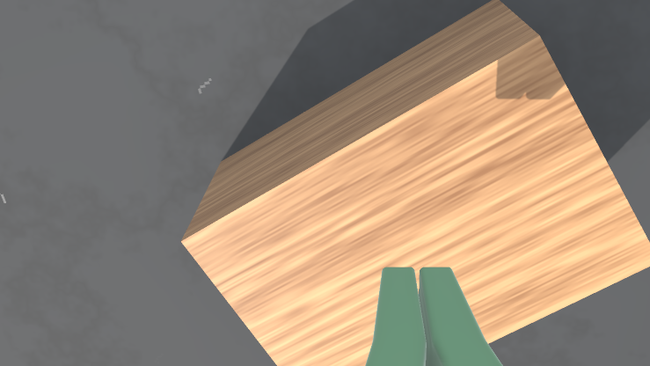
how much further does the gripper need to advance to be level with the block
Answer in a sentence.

Along where the gripper points, the separation between its tips and the block is 3.9cm.

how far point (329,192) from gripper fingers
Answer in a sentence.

Point (329,192) is located 4.3cm from the end effector's fingertips.

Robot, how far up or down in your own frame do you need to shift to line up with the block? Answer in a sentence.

The up/down move of the end effector in its own frame that lines it up with the block is 0.4cm up.

